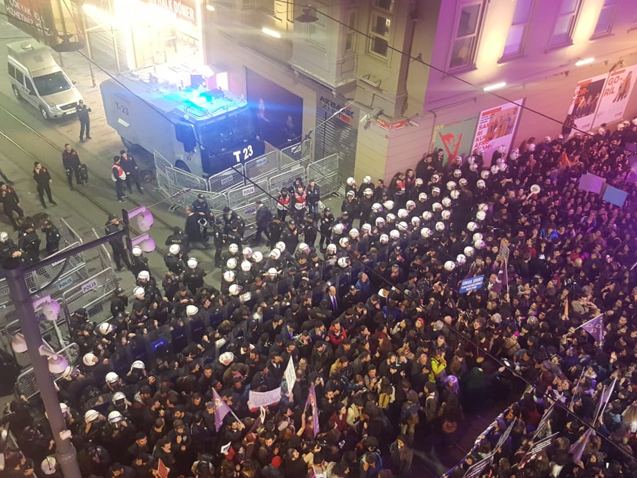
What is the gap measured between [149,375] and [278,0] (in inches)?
543

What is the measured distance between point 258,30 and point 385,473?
16822mm

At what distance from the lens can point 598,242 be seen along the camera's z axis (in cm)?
1473

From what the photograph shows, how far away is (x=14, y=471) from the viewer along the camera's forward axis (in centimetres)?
904

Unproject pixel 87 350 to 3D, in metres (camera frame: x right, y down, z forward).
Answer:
(-4.64, 2.25, 11.58)

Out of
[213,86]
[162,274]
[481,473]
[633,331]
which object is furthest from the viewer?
[213,86]

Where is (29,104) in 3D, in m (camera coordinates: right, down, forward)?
(-11.98, -5.57, 24.01)

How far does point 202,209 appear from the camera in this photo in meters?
16.3

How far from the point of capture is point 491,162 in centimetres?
2027

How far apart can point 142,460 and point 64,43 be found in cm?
1894

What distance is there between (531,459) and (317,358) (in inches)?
173

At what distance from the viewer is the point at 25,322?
6759 millimetres

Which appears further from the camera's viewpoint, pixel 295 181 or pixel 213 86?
pixel 213 86

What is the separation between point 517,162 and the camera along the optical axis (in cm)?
1942

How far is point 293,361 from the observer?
11.4 metres

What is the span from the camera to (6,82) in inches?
1012

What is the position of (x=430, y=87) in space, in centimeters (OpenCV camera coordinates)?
(341, -460, 1702)

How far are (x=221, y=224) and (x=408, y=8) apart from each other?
8102 millimetres

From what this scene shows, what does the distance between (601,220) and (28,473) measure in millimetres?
15208

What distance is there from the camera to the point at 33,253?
15.0 metres

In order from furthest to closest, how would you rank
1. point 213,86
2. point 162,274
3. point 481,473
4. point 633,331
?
point 213,86 → point 162,274 → point 633,331 → point 481,473

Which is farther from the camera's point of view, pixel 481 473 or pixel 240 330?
pixel 240 330

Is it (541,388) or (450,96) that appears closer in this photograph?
(541,388)
